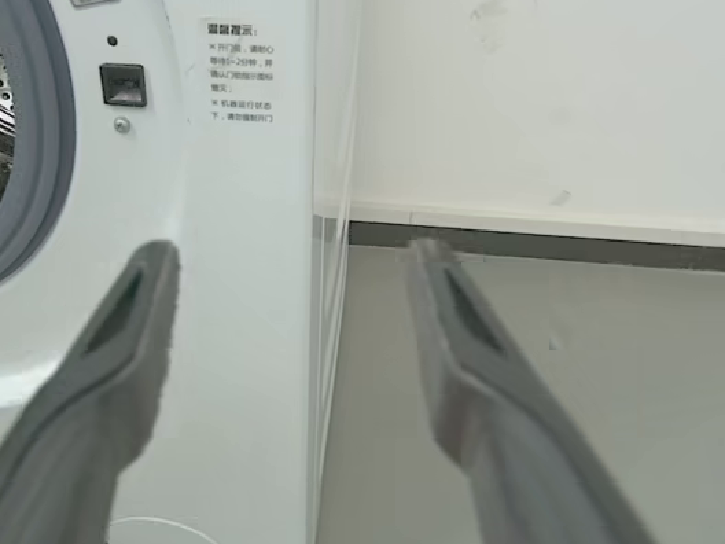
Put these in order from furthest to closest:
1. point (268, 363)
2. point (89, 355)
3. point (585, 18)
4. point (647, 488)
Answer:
point (585, 18) > point (647, 488) > point (268, 363) > point (89, 355)

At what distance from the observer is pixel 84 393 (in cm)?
8.2

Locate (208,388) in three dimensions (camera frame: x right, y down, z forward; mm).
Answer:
(-97, 72, 419)

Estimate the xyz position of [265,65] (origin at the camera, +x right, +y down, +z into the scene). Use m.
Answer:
(-0.043, -0.093, 0.294)

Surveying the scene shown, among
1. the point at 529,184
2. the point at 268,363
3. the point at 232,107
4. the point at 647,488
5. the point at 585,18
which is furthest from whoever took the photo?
the point at 529,184

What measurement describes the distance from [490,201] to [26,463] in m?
0.961

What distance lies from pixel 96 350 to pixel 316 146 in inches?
10.02

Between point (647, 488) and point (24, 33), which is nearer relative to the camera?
point (24, 33)

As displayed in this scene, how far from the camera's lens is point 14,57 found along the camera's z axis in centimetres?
31.2

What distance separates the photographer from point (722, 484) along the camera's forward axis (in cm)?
74.0

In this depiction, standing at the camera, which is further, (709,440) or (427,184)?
(427,184)

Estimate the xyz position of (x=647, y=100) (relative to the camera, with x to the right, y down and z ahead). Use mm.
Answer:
(362, -221, 894)

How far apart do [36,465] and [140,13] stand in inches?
10.93

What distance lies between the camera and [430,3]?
83.6 centimetres

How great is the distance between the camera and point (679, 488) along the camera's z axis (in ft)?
2.406

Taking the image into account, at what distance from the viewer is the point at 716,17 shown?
827 millimetres

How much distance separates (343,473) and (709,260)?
0.639 m

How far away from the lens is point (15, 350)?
0.440m

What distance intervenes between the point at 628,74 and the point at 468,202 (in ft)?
0.870

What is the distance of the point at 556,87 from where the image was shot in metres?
0.891

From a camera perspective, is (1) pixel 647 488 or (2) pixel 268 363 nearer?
(2) pixel 268 363

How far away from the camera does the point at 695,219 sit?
991mm

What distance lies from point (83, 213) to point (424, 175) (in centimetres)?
66.9
